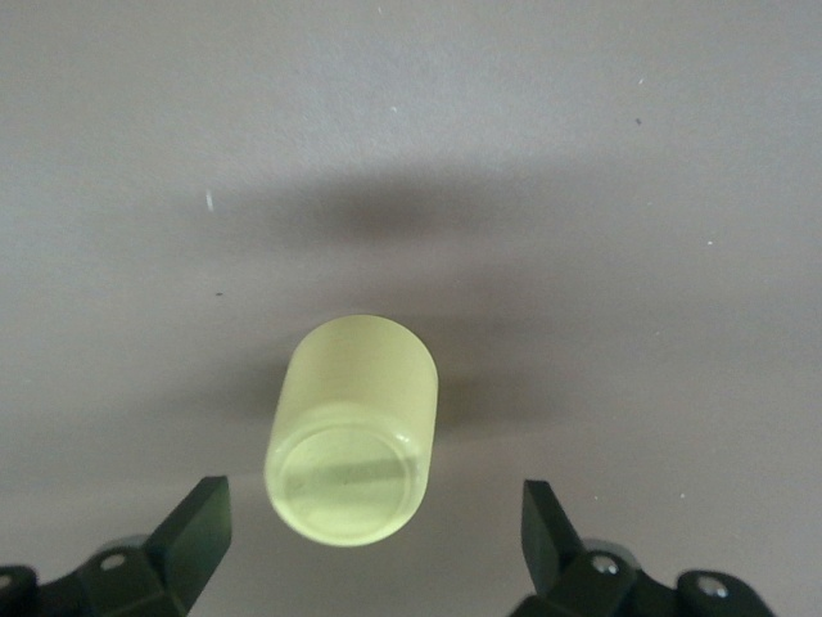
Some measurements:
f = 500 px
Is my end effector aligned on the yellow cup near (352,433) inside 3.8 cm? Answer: yes
